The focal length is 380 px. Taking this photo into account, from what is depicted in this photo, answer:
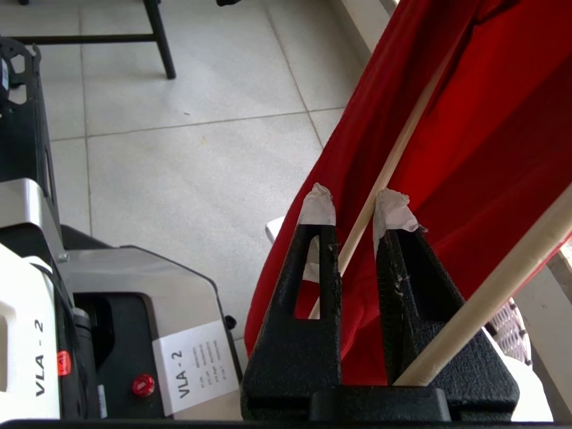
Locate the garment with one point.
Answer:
(475, 119)

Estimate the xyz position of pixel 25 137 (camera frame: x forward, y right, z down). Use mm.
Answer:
(447, -283, -84)

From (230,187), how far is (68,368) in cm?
70.0

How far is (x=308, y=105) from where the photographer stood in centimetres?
120.8

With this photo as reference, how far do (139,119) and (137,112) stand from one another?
25mm

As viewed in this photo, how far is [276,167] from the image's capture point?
1071 millimetres

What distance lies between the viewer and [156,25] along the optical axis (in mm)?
1111

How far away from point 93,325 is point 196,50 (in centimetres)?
100.4

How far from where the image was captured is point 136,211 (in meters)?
0.97

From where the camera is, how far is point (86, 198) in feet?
3.20

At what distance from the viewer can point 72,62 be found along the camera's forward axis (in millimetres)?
1225

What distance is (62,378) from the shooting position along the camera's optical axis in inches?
13.68

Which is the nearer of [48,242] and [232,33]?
[48,242]

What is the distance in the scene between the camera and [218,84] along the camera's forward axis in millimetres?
1225

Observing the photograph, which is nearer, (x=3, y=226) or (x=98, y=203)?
(x=3, y=226)

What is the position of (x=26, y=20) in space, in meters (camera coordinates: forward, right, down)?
(1.304, -0.822, -0.619)

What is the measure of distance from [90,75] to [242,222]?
68.4 cm
